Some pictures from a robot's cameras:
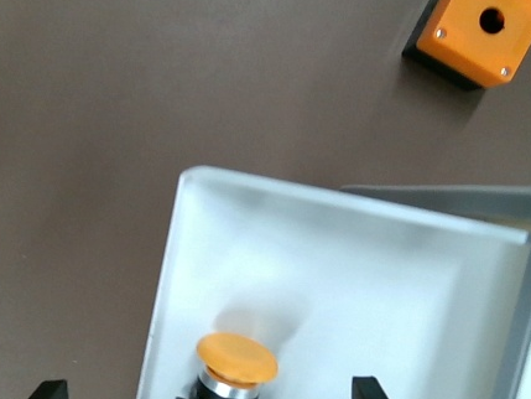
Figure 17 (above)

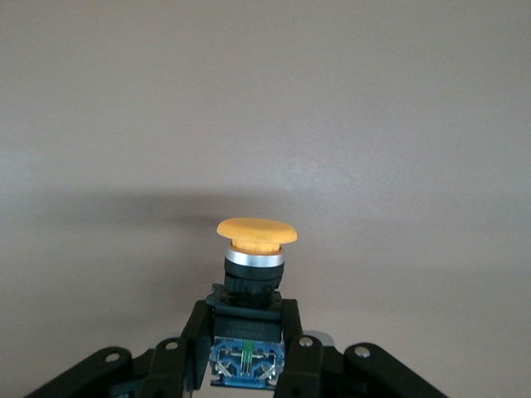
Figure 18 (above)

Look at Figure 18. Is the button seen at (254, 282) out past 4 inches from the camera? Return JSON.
{"value": true}

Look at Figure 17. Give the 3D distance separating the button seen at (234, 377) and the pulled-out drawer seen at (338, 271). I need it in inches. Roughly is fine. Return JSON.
{"value_in": 3}

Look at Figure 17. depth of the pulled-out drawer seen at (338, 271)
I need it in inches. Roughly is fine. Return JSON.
{"value_in": 9}

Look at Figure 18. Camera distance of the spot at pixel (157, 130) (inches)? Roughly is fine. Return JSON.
{"value_in": 10}

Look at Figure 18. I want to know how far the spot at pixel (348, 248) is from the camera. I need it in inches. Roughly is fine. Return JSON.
{"value_in": 11}

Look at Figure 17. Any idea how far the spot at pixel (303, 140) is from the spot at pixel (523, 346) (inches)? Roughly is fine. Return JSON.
{"value_in": 12}

